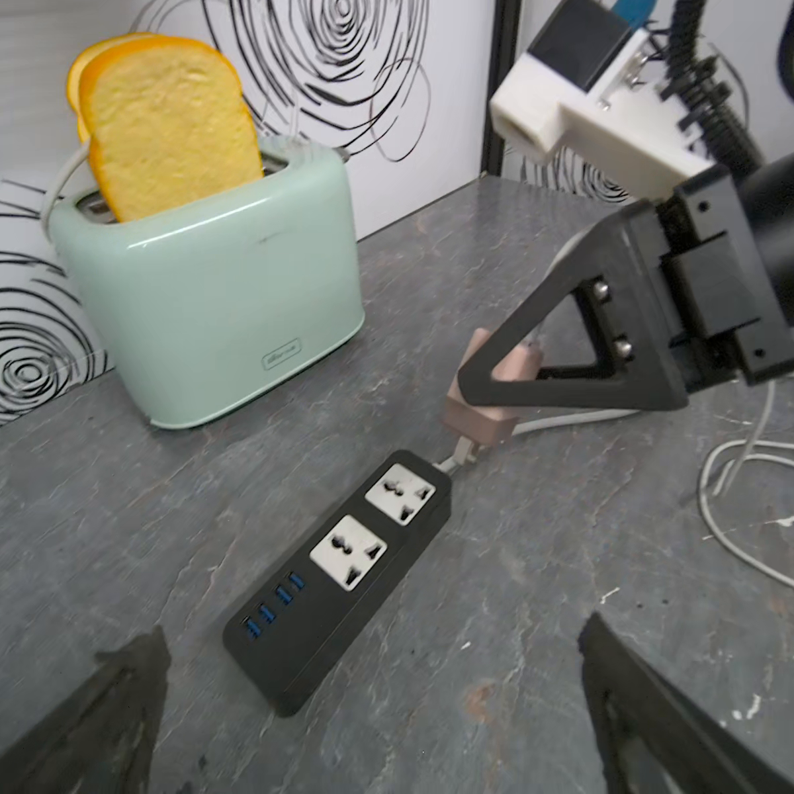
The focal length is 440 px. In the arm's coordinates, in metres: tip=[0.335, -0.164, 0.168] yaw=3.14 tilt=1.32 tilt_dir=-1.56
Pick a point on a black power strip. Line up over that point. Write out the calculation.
Black power strip: at (305, 613)
Spot straight below the gripper: below the picture
Offset right in the picture ≈ -0.042 m
Offset up in the picture ≈ 0.069 m
Picture right, in the arm's axes = (cos(yaw), sin(yaw)) = (cos(3.14), sin(3.14)) = (-1.000, 0.002)
Picture up, in the arm's axes = (-sin(yaw), cos(yaw)) = (-0.002, -1.000)
Move = offset right · picture right + offset up · picture up = -0.042 · (-1.000, 0.002) + 0.069 · (-0.002, -1.000) = (0.042, -0.069) m
New position = tip + move = (0.335, -0.164) + (0.042, -0.069) = (0.377, -0.233) m
Length of the move = √(0.042² + (-0.069)²) = 0.081 m
Lined up before the move (within 0.02 m)? 0.081 ≥ 0.02, so no
